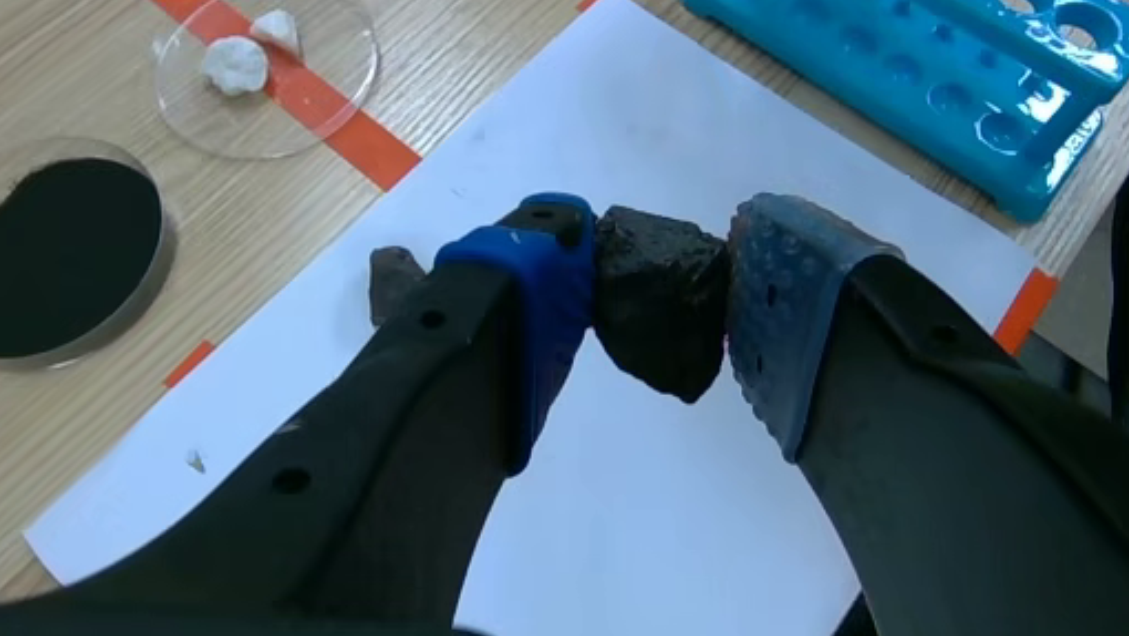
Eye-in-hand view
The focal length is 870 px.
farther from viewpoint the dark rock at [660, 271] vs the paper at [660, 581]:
the paper
